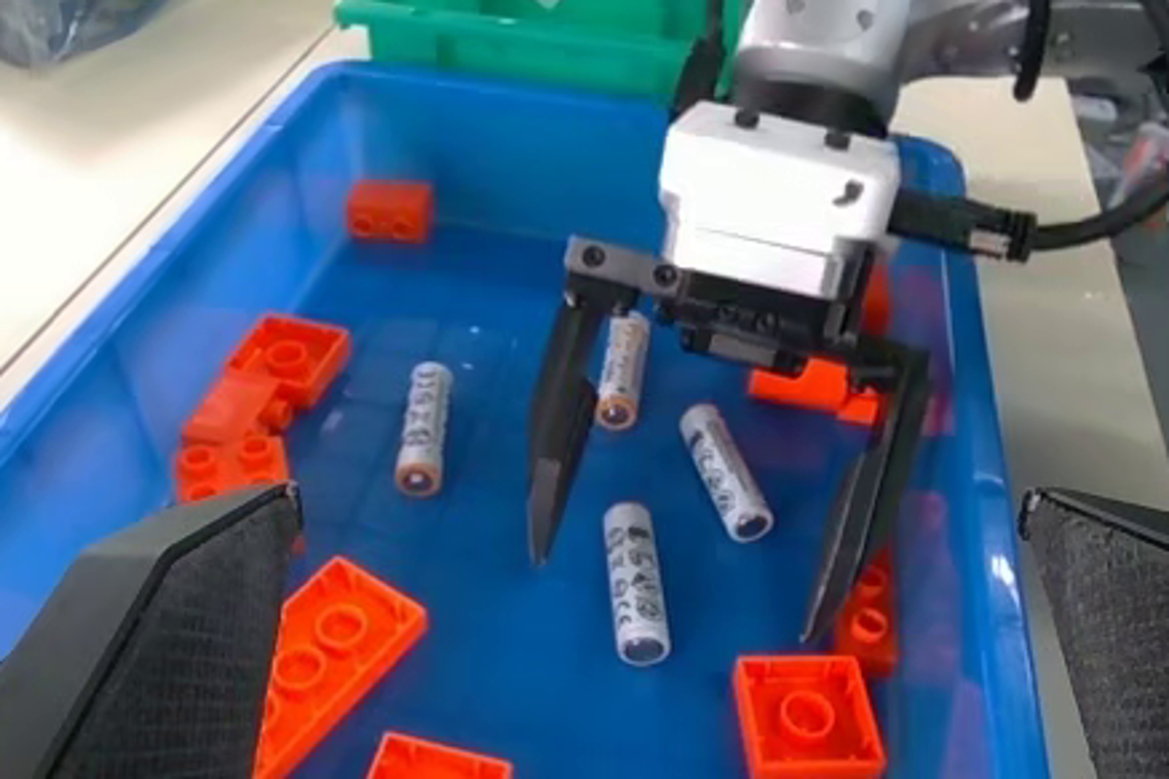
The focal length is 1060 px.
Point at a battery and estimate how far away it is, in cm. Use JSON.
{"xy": [718, 461], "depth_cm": 30.2}
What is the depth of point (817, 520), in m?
0.302
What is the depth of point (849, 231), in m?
0.215
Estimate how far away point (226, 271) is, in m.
0.319
